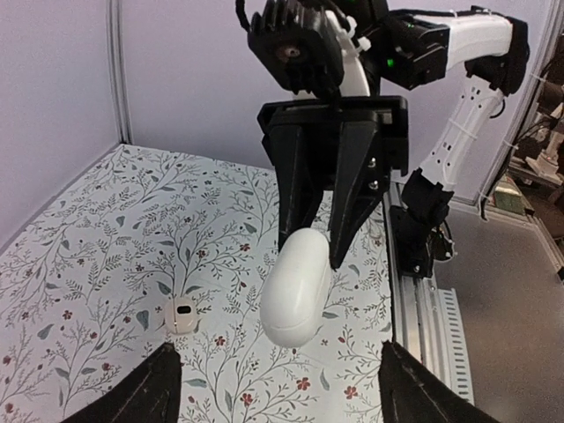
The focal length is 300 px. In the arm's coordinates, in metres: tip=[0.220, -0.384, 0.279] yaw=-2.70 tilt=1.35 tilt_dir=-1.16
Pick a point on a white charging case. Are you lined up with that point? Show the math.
White charging case: pixel (296, 285)
Going straight down, the gripper lands: below the image
Gap right in the image ≈ 0.006 m
Gap up in the image ≈ 0.035 m
Image right, in the arm's axes = (cos(yaw), sin(yaw)) = (cos(-2.70), sin(-2.70)) = (-0.904, -0.427)
Image up, in the arm's axes = (-sin(yaw), cos(yaw)) = (0.427, -0.904)
Move = gap right * image right + gap up * image up = 0.006 * (-0.904, -0.427) + 0.035 * (0.427, -0.904) = (0.010, -0.034) m
Target = tip + move = (0.220, -0.384) + (0.010, -0.034) = (0.230, -0.418) m
Distance to move = sqrt(0.010^2 + (-0.034)^2) = 0.035 m
Lined up (within 0.02 m)? 0.035 >= 0.02, so no
